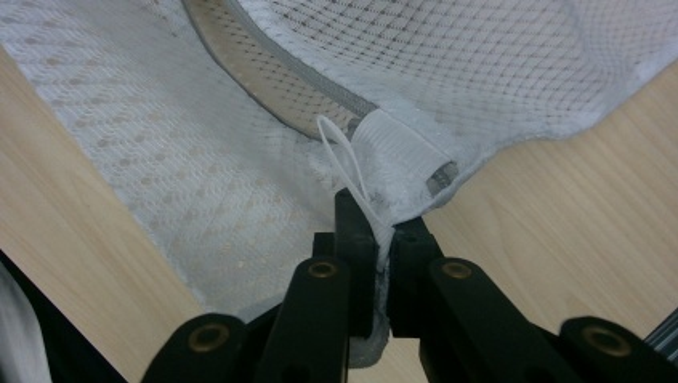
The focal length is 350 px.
Query: Does point column 577, row 215 lie beyond 0.6m of the camera? Return JSON.
Result: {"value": false}
Query: What's the camera depth reading for point column 117, row 279 in metres? Return JSON.
Result: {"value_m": 0.225}
Query: Along the viewing direction, how far away is point column 483, row 92 in metres? Return JSON.
Result: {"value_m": 0.221}
Query: Next, the distance between point column 595, row 364 and point column 117, row 279. (Unit: metres) Return JSON.
Result: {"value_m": 0.254}
Query: Quick one: depth of point column 665, row 270 in metres? Return JSON.
Result: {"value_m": 0.233}
Query: Depth reading at point column 595, row 364 in metres? Return JSON.
Result: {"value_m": 0.050}
Query: How much distance separates the camera from point column 608, row 45 in metres? Return JSON.
Result: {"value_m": 0.224}
